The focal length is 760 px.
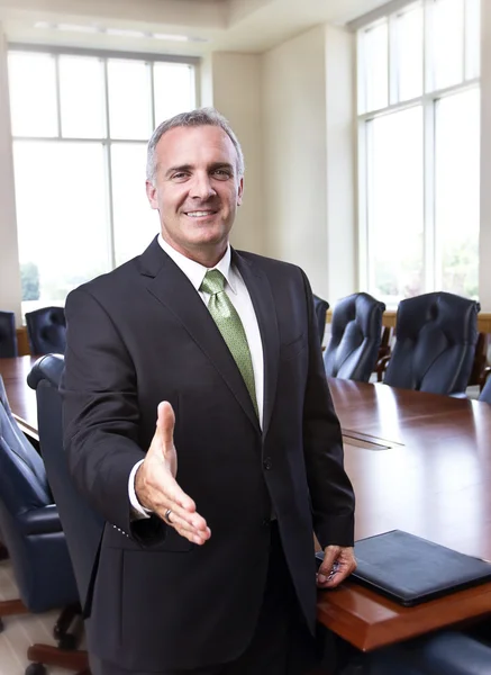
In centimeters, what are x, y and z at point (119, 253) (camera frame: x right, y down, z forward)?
(-159, -106, 958)

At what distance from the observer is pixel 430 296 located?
4414 millimetres

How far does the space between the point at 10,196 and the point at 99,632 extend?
25.6ft

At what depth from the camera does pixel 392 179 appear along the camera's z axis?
27.6ft

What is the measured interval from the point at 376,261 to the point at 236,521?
768 cm

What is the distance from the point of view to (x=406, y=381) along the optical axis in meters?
4.36

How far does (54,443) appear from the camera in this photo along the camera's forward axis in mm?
1527

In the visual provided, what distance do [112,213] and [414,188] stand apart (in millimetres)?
3734

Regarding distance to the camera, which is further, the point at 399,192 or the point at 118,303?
the point at 399,192

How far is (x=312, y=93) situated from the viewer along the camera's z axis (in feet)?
28.4

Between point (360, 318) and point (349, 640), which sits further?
point (360, 318)

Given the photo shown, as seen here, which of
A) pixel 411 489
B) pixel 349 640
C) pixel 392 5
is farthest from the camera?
pixel 392 5

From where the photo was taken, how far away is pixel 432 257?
7941 millimetres

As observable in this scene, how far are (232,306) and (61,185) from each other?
27.4ft

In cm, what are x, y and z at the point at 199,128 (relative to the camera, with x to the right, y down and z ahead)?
(-8, -37, 136)

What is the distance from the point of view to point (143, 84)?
373 inches

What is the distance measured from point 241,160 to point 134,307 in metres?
0.39

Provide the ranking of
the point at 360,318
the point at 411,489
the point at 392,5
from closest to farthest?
the point at 411,489
the point at 360,318
the point at 392,5

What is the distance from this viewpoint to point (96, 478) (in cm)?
118

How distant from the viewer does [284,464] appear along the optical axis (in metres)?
1.36

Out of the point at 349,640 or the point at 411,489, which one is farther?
the point at 411,489

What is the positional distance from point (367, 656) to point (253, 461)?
411mm

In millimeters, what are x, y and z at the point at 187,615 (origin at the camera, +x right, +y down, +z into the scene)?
(-100, 475, 1294)
